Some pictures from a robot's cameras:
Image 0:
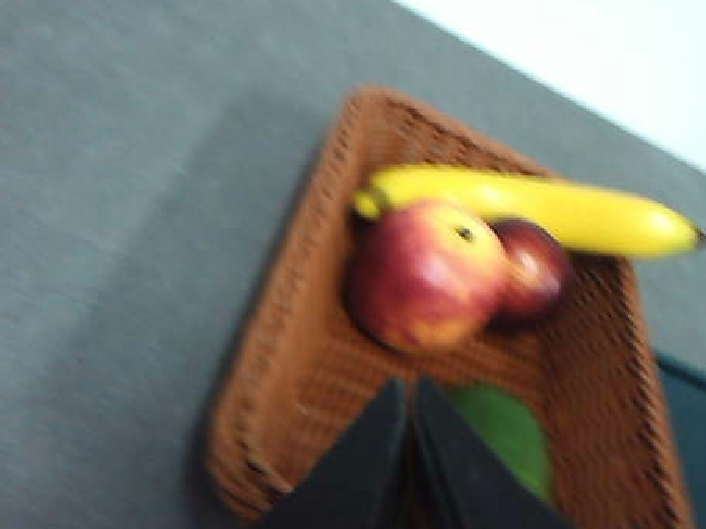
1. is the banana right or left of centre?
Right.
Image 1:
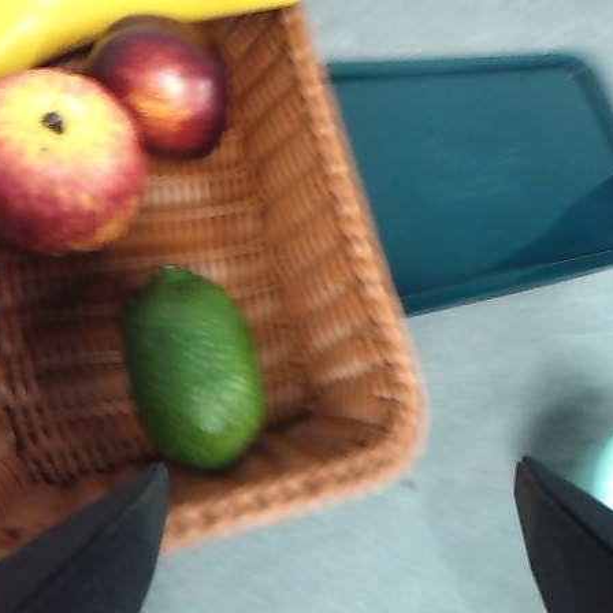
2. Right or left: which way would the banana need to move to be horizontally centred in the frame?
Right.
